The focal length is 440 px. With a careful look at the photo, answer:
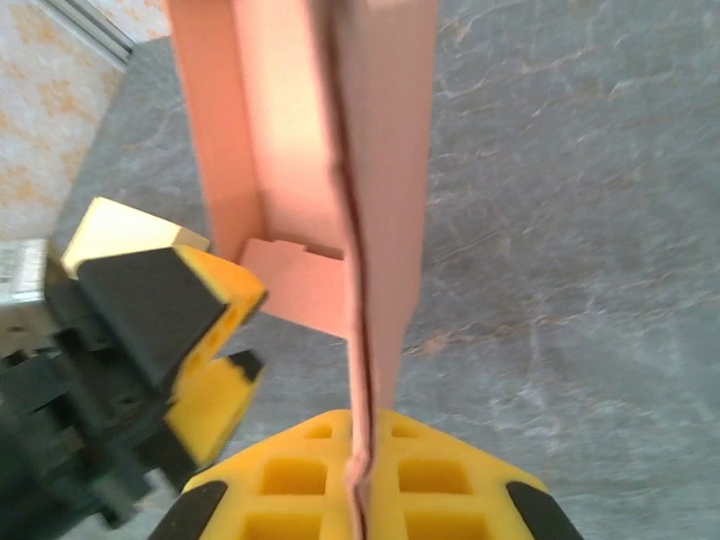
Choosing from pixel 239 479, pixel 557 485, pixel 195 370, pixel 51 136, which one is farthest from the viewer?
pixel 51 136

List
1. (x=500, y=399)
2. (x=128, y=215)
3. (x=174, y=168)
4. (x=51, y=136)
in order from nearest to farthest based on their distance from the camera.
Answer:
(x=500, y=399), (x=128, y=215), (x=174, y=168), (x=51, y=136)

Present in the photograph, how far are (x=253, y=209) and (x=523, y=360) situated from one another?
180 mm

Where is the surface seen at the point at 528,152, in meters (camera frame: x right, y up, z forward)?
(0.113, 0.079, 0.303)

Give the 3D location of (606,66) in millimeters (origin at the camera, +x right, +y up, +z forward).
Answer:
(166, 136, 298)

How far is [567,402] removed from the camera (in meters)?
0.243

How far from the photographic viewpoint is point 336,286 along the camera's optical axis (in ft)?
0.758

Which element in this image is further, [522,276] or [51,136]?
[51,136]

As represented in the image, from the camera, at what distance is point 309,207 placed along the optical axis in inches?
9.45

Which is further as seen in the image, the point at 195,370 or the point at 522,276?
the point at 522,276

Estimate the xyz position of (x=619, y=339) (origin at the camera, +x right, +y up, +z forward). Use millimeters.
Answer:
(141, -40, 241)

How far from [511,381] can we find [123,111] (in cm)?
59.8

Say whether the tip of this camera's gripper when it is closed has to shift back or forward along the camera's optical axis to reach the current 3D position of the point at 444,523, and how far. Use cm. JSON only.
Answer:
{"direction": "back", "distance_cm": 3.6}

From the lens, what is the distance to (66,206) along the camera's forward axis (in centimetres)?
57.4

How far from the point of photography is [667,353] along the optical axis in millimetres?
229

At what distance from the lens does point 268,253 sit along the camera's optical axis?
0.817 ft

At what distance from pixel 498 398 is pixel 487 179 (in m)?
0.149

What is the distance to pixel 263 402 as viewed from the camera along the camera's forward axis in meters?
0.333

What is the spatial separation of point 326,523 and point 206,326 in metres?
0.114

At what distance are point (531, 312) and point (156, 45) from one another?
2.040 feet

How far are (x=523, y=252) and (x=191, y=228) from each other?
319mm

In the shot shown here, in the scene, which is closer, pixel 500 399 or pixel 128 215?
pixel 500 399

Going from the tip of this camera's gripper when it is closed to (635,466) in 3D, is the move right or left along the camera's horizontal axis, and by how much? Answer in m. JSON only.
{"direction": "right", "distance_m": 0.136}

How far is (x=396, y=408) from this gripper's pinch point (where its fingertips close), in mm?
202

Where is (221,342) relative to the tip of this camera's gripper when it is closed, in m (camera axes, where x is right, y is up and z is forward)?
(-0.056, 0.006, 0.077)

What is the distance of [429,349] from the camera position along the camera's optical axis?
0.288 m

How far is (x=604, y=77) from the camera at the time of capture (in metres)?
0.296
